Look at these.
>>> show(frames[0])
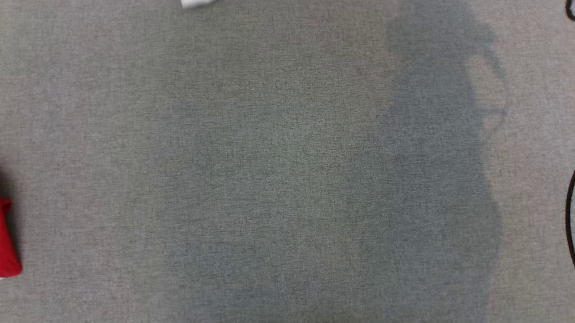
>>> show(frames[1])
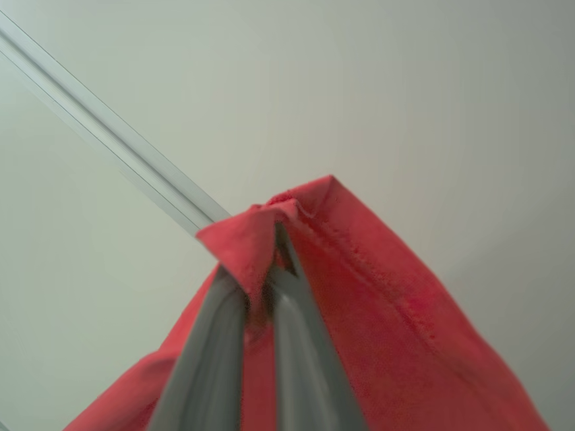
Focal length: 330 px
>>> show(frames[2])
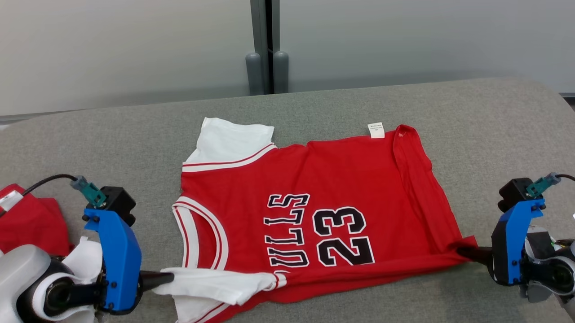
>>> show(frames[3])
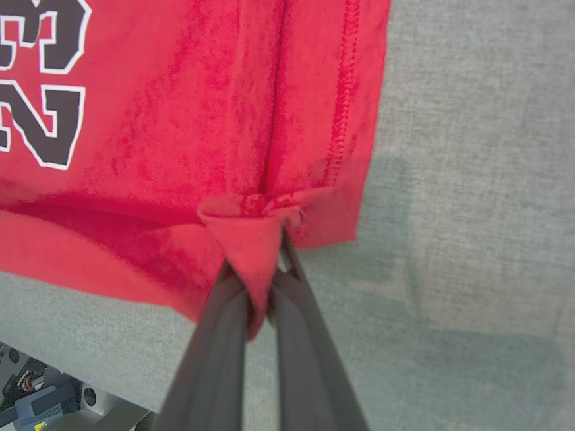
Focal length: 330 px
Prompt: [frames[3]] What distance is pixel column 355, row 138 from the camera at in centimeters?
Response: I'd estimate 12.7 centimeters.

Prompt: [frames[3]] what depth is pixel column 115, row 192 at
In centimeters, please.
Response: That's 16.2 centimeters.

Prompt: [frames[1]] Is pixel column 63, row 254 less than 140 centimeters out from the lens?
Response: yes

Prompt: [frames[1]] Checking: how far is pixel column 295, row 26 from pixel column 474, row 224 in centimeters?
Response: About 28.6 centimeters, straight-line.

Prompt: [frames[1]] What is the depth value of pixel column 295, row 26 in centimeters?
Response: Close to 34.1 centimeters.

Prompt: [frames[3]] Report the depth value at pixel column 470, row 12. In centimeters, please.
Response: The depth is 11.5 centimeters.

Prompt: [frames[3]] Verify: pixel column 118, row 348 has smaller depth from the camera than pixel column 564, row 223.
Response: no

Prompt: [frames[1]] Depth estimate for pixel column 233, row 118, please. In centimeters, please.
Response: Close to 39.4 centimeters.

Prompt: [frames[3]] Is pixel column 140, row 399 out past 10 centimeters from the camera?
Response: yes

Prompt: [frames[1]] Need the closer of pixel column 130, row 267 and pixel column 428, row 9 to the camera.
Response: Pixel column 428, row 9 is closest.

